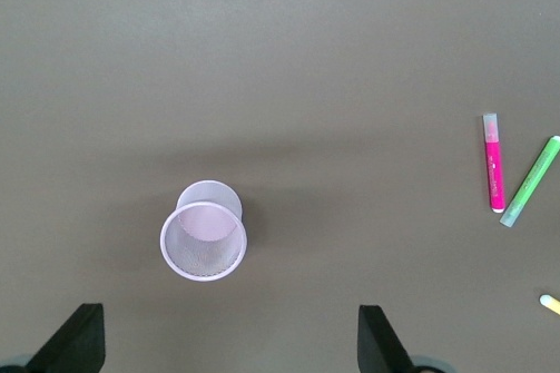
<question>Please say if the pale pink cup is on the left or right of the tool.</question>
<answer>left</answer>
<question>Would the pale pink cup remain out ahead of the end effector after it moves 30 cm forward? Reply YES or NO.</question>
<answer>YES.</answer>
